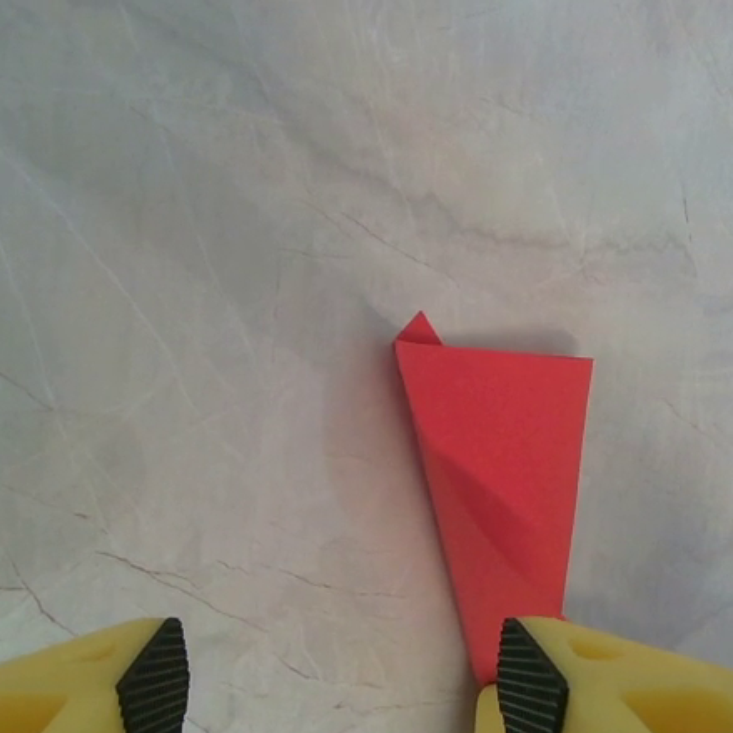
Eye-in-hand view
How far must I push the gripper forward so the fingertips line up with the red paper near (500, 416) (centimeters)? Leave out the unit.
Answer:
10.5
Which way must you shift to be aligned with the red paper: left or right?
Answer:
right
